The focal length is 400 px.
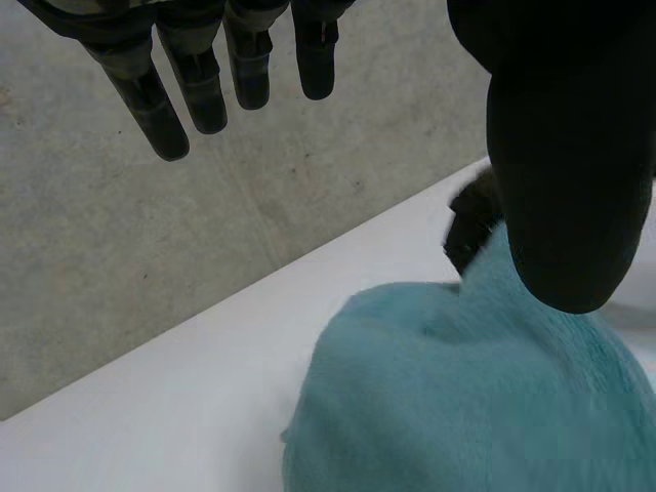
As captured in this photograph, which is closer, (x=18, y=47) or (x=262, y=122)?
(x=18, y=47)

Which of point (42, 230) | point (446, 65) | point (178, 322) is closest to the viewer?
point (42, 230)

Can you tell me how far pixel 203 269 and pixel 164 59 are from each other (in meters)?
0.34

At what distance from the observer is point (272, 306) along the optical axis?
59.6cm

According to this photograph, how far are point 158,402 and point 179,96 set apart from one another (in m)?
0.46

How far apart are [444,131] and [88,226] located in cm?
70.5

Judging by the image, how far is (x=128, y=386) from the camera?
537 millimetres

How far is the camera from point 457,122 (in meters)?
0.88

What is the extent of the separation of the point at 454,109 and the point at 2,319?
2.960 feet

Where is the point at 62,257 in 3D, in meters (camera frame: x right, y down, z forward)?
(-0.403, 0.013, 0.603)

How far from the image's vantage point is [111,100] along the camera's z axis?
60.1 cm

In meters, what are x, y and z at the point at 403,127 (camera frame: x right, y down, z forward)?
(0.152, -0.250, 0.824)

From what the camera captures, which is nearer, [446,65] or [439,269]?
[439,269]

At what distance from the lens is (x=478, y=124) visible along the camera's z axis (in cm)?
90.8

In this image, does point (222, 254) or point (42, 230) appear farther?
point (222, 254)

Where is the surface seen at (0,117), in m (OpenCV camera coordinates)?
(-0.451, -0.182, 0.549)

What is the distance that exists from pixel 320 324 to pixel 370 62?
0.54m

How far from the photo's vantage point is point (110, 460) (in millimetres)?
398

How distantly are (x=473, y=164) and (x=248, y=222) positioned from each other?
0.52 metres

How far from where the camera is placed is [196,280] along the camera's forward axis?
27.28 inches

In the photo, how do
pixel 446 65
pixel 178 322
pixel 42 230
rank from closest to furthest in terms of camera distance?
pixel 42 230 → pixel 178 322 → pixel 446 65

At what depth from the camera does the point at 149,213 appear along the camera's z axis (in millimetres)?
646

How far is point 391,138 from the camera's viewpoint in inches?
32.14
